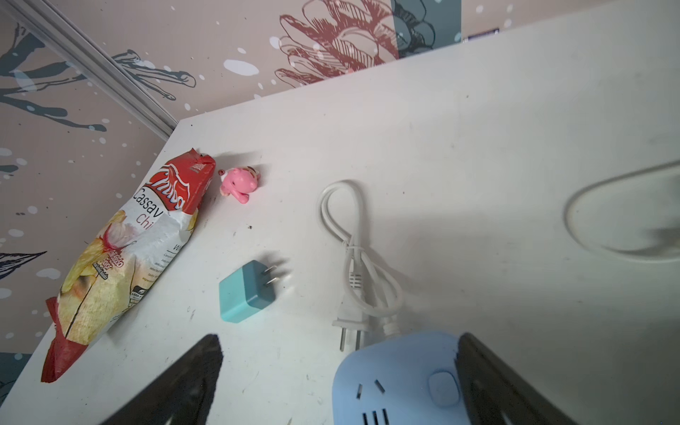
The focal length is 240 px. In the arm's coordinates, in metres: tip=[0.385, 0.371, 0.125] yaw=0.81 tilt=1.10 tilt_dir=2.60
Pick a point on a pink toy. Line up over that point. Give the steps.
Pink toy: at (239, 179)
Where the gripper would land: (385, 358)
Offset right in the picture: about -0.165 m
Offset up in the picture: about 0.191 m
Picture right, in the arm's axes = (cos(yaw), sin(yaw)) = (cos(0.81), sin(0.81)) = (0.689, 0.724)
Picture up, in the arm's axes = (-sin(yaw), cos(yaw)) = (-0.724, 0.689)
Move = offset right * picture right + offset up * picture up = -0.165 * (0.689, 0.724) + 0.191 * (-0.724, 0.689) = (-0.252, 0.012) m
Target = tip + move = (0.385, 0.371) + (-0.252, 0.012) = (0.133, 0.383) m
Distance to move = sqrt((-0.252)^2 + 0.012^2) = 0.252 m
Lined up before moving (within 0.02 m)? 0.252 >= 0.02, so no
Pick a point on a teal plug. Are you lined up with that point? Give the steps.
Teal plug: at (246, 289)
Where the gripper would land: (385, 358)
Offset right in the picture: about -0.127 m
Offset up in the picture: about 0.056 m
Picture right, in the arm's axes = (cos(yaw), sin(yaw)) = (cos(0.81), sin(0.81)) = (0.689, 0.724)
Picture up, in the arm's axes = (-sin(yaw), cos(yaw)) = (-0.724, 0.689)
Move = offset right * picture right + offset up * picture up = -0.127 * (0.689, 0.724) + 0.056 * (-0.724, 0.689) = (-0.128, -0.053) m
Target = tip + move = (0.385, 0.371) + (-0.128, -0.053) = (0.257, 0.318) m
Distance to move = sqrt((-0.128)^2 + (-0.053)^2) = 0.139 m
Lined up (within 0.02 m)? 0.139 >= 0.02, so no
